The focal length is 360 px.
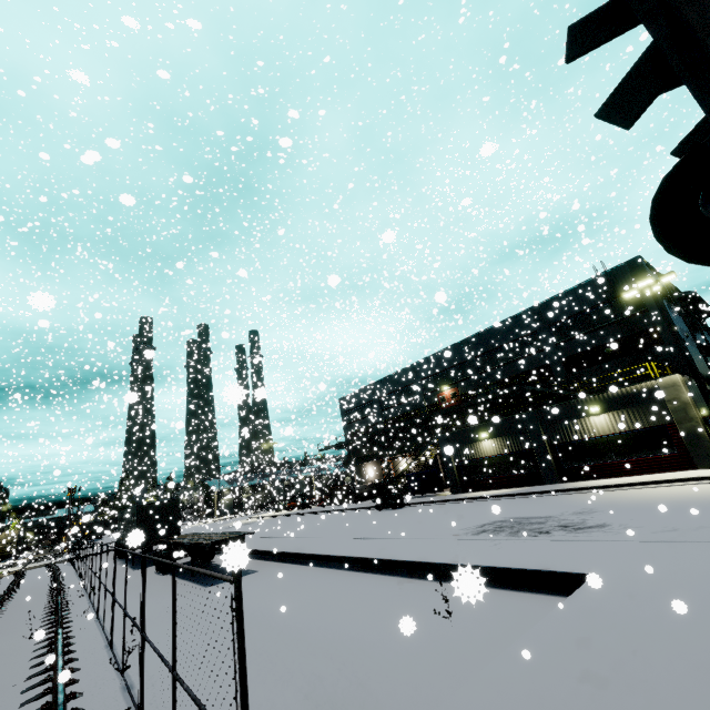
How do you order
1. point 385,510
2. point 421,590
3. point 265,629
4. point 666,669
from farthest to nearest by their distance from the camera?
point 385,510 > point 421,590 > point 265,629 > point 666,669

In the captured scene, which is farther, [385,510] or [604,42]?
[385,510]

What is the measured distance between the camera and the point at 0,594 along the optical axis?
64.0ft

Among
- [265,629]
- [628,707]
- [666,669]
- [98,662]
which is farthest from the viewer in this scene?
[265,629]

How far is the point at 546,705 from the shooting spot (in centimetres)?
364

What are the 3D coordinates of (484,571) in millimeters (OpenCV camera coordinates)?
(3168, 5317, 8703)

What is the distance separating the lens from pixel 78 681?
6359 millimetres

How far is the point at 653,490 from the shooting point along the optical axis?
52.7 ft

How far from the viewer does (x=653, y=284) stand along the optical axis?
20.3 m

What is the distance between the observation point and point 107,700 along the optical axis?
18.2 feet

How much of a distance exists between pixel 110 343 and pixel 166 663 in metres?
8.84

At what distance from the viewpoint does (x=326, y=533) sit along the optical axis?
870 inches

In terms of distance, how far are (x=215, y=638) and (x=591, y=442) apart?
76.1ft

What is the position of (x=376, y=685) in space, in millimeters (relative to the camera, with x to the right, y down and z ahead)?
(330, 5041, 5422)

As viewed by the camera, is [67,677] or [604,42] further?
[67,677]

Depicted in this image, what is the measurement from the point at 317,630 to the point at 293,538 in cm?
1335

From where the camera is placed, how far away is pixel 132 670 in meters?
6.69

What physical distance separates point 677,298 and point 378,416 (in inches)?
1357

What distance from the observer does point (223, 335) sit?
19.6ft

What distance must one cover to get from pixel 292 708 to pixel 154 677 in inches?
131

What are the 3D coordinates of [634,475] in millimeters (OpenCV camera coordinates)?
(16136, 6961, 20531)

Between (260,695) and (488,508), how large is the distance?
57.6 feet

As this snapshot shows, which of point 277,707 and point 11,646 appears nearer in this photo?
point 277,707
